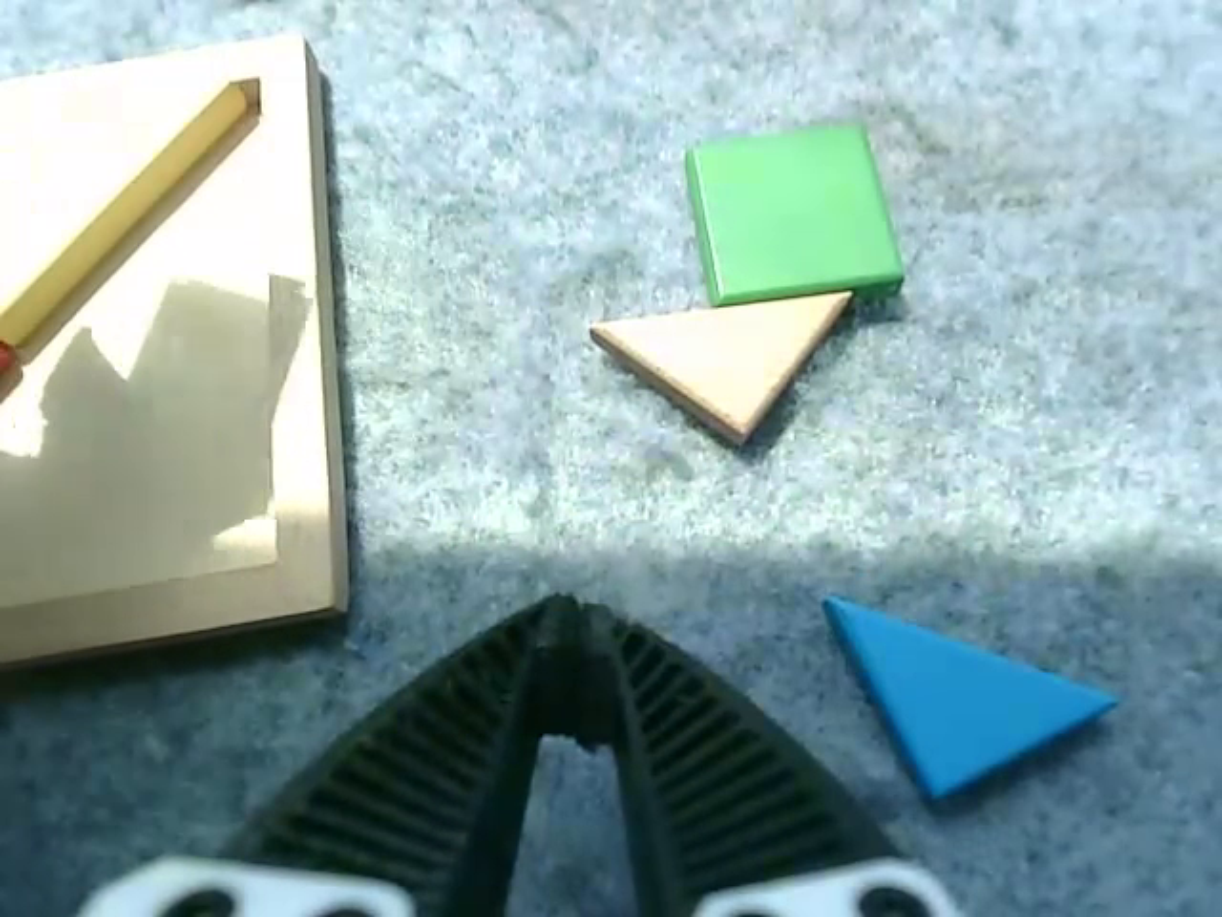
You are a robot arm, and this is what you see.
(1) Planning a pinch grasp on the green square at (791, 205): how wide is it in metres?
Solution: Around 0.036 metres.
